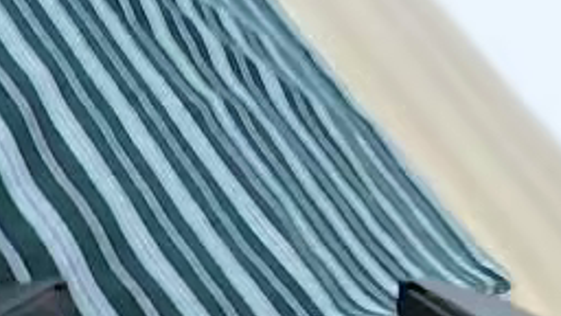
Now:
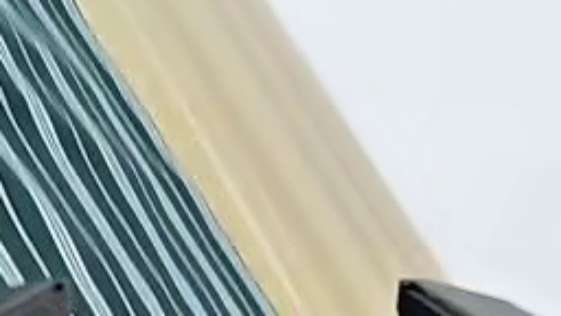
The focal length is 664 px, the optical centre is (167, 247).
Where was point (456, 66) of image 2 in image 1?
out of view
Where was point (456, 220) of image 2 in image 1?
out of view
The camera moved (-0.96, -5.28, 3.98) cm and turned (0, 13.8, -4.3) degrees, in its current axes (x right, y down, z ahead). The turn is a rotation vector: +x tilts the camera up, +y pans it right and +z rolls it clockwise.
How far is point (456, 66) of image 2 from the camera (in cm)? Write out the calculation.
In image 1: out of view, so can't triangulate
Estimated depth ≈ 64.6 cm
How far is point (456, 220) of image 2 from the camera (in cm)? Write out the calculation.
In image 1: out of view, so can't triangulate
Estimated depth ≈ 66.0 cm
